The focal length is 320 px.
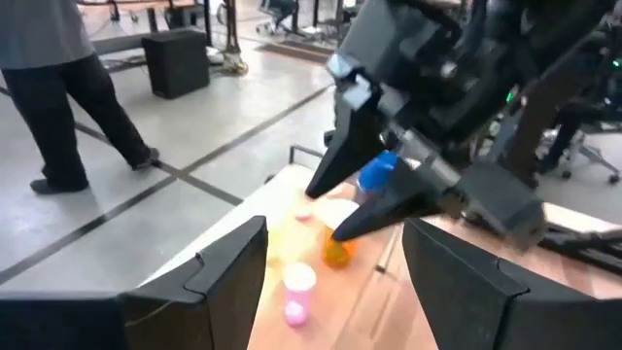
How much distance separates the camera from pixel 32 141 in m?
2.351

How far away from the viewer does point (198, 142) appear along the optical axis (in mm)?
2553

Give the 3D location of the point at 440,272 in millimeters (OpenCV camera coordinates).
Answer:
(33, 25, 82)

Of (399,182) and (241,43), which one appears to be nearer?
(399,182)

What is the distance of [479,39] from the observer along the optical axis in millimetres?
188

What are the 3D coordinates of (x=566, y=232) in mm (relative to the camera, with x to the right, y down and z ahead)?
(509, 111, 626)

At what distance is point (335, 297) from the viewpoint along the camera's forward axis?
0.329 m

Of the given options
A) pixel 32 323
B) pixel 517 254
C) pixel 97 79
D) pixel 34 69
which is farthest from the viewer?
pixel 97 79

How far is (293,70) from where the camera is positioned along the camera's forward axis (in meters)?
4.366

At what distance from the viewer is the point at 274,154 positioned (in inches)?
97.77

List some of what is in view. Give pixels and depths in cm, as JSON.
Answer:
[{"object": "person", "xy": [58, 87], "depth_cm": 149.2}]

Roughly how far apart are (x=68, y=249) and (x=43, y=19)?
106.0 cm

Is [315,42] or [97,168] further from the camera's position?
[315,42]

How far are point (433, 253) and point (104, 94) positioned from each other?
2.023 meters

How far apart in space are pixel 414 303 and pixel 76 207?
203.2 cm

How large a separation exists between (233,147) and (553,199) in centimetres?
240.8

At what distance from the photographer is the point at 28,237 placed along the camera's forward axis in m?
1.607

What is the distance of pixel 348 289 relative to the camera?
33.8 cm
